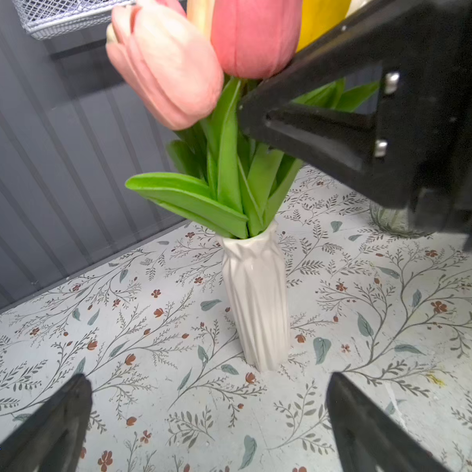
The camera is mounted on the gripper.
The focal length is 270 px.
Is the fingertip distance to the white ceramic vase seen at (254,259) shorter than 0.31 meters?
yep
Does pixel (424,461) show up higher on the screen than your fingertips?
nope
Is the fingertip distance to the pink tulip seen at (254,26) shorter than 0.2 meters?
yep
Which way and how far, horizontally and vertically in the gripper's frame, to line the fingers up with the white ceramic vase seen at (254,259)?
0.040 meters right / 0.028 meters down
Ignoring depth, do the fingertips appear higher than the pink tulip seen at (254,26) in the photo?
nope
